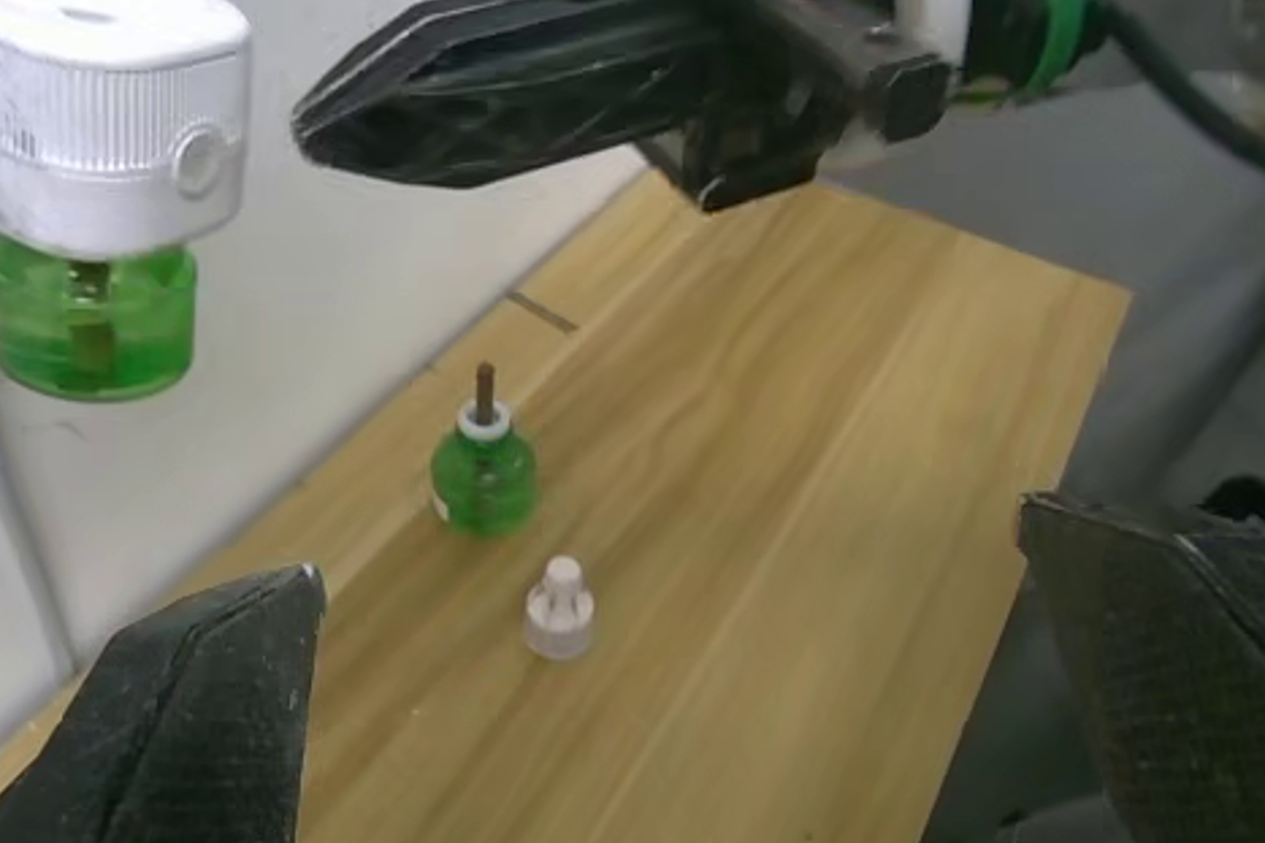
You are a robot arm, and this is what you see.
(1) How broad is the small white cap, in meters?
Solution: 0.025
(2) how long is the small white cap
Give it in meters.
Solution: 0.038
